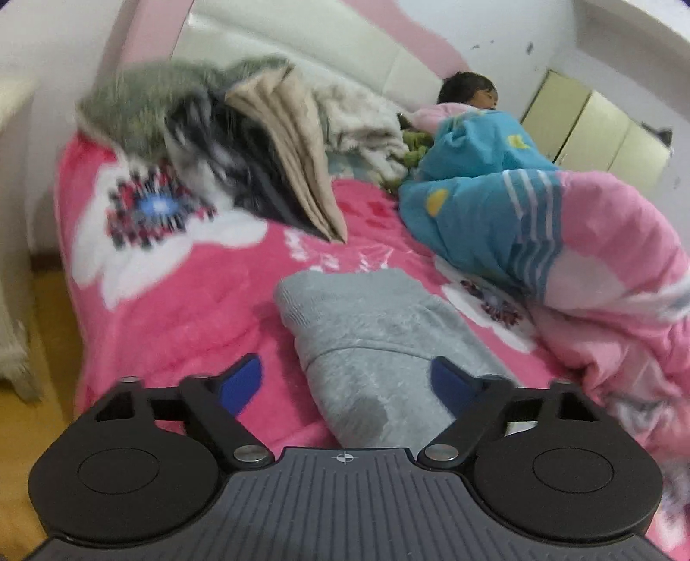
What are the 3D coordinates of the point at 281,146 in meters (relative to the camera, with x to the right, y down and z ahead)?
(-0.071, -0.149, 0.323)

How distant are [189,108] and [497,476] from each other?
364 mm

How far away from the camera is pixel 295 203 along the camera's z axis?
1.203 ft

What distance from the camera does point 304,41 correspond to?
0.631 metres

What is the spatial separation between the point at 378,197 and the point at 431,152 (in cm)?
15.4

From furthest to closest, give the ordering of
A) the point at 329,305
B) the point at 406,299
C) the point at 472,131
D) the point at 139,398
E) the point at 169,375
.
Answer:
the point at 472,131, the point at 406,299, the point at 329,305, the point at 169,375, the point at 139,398

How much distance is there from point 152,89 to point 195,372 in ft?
1.252

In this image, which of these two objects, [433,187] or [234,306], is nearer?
[234,306]

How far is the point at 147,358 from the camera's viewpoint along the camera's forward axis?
17.7 centimetres

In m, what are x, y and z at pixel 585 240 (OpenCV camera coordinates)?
(0.333, -0.061, 0.358)

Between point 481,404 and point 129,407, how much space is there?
10.7cm

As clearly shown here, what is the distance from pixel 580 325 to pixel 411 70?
944 mm

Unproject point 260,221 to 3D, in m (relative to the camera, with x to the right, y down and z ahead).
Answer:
(-0.094, -0.068, 0.341)

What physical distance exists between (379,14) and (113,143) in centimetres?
82.6

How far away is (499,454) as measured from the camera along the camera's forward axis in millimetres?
58

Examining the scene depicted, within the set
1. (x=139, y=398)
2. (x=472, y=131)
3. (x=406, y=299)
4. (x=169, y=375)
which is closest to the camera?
(x=139, y=398)

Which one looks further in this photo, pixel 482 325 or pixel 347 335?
pixel 482 325

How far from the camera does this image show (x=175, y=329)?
197 millimetres

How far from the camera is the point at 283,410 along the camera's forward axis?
0.612 feet

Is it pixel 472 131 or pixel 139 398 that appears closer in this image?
pixel 139 398

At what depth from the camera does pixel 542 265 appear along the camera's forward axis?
0.437 meters

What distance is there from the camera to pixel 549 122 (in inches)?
67.19

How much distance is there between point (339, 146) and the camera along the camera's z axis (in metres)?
0.649
